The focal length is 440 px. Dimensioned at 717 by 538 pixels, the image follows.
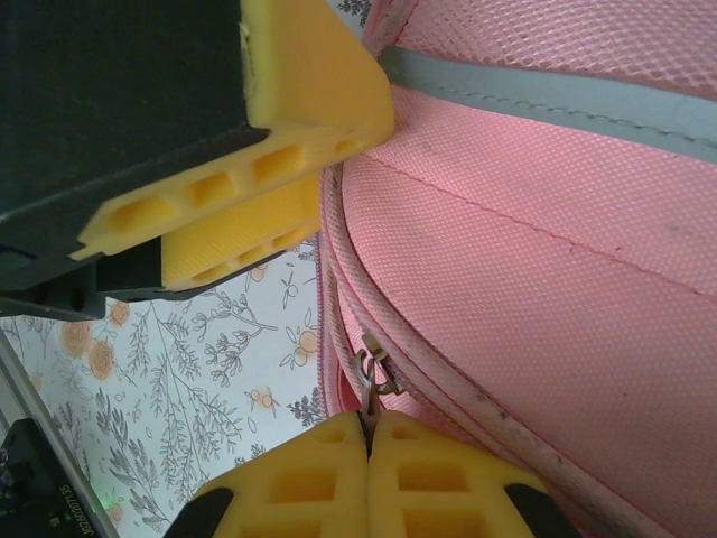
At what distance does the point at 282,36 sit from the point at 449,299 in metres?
0.055

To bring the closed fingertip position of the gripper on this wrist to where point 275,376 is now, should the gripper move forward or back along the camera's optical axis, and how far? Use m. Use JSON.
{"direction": "forward", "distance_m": 0.151}

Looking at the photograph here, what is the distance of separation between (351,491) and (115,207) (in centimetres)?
5.2

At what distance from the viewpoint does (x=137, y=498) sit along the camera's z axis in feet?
0.934

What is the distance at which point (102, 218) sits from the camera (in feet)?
0.204

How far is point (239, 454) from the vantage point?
252mm

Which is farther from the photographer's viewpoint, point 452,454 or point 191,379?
point 191,379

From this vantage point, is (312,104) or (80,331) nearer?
(312,104)

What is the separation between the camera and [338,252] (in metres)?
0.102

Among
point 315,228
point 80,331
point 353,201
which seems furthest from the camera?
point 80,331

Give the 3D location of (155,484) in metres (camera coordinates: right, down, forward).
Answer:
(-0.133, 0.139, 0.278)

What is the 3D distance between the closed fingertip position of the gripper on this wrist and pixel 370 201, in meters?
0.051

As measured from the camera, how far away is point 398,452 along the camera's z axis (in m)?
0.073

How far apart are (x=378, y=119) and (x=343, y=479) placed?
6.4 centimetres

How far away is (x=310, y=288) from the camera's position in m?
0.239

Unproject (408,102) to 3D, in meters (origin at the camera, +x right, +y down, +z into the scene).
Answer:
(0.010, -0.036, 0.095)

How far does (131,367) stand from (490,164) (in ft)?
0.987

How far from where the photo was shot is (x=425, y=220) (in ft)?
0.299

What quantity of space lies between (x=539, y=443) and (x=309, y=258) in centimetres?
18.0

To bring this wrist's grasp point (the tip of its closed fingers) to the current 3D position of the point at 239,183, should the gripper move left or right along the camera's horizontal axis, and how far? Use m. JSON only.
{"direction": "left", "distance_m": 0.022}

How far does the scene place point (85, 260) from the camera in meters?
0.073

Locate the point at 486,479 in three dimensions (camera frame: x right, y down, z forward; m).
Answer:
(0.018, 0.031, 0.064)

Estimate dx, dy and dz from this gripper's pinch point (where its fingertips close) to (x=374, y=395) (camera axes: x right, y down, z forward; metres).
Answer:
(0.002, -0.008, 0.003)

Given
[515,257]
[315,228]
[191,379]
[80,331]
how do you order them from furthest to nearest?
[80,331] > [191,379] > [315,228] > [515,257]

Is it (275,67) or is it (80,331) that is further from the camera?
(80,331)

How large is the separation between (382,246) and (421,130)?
0.026 meters

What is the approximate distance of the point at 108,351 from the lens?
318 mm
